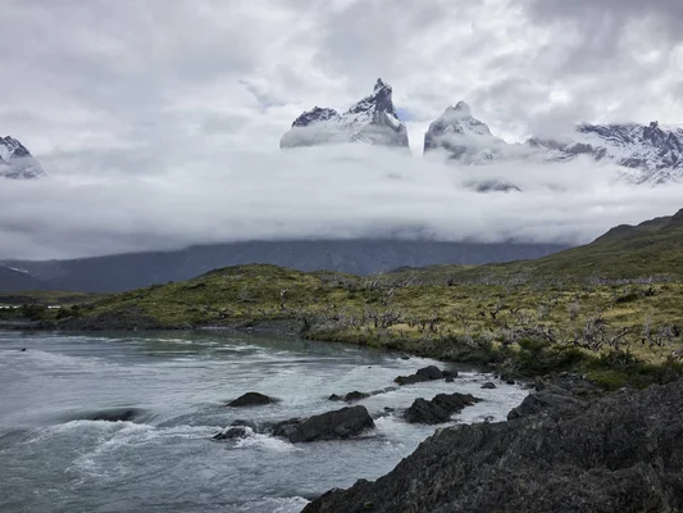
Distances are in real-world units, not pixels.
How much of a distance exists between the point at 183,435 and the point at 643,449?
33.5 meters

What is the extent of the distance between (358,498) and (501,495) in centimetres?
649

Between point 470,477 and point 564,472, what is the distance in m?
2.70

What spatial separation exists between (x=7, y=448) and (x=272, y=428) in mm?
18210

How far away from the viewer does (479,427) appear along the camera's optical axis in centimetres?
2169

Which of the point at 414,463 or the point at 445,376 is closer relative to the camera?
the point at 414,463

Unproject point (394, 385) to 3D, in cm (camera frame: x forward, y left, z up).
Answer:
(6357, -587, -1446)

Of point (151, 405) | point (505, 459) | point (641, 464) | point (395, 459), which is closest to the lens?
point (641, 464)

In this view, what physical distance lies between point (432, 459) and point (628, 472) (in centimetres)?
673

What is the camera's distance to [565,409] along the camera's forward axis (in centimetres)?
2164

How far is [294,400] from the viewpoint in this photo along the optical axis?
181 ft

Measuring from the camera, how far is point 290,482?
31.1 m

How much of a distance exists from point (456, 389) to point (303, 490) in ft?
108

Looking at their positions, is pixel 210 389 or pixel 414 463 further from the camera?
pixel 210 389

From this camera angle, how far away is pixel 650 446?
17.0 metres

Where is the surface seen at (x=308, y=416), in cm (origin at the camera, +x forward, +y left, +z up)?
(4746, 280, -1339)

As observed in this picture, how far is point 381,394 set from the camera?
2284 inches

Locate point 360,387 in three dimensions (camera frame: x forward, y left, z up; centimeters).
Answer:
(6240, -211, -1448)

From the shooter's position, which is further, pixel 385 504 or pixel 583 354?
pixel 583 354

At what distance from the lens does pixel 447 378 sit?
6565 centimetres

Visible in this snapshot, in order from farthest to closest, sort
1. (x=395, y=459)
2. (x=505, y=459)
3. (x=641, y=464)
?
1. (x=395, y=459)
2. (x=505, y=459)
3. (x=641, y=464)

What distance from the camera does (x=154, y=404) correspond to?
53.3 metres

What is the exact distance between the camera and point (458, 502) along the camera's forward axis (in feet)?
50.0
